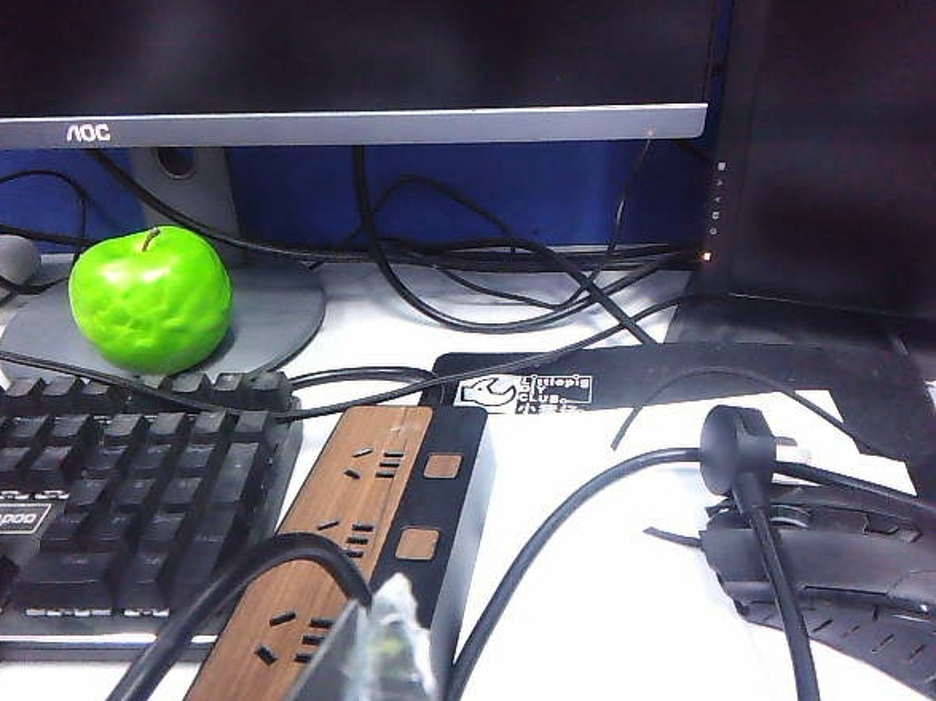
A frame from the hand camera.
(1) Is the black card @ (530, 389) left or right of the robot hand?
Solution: right
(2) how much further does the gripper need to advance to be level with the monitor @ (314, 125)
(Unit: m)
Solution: 0.297 m
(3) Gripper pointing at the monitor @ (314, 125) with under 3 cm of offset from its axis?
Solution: no
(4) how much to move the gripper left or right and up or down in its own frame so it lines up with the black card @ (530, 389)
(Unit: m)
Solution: 0.055 m to the right, 0.154 m down
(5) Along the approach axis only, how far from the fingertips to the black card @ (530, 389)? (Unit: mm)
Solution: 255 mm
